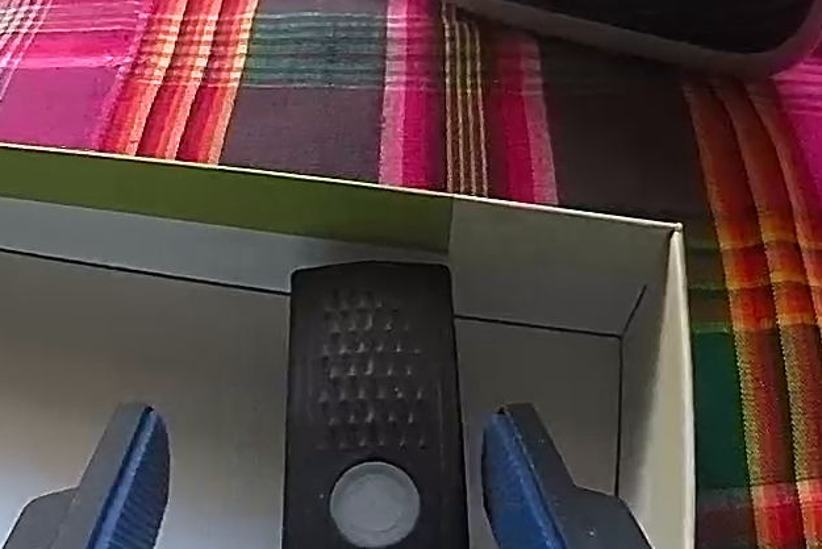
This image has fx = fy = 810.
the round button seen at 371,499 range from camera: 11.2 cm
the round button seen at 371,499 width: 1.3 cm
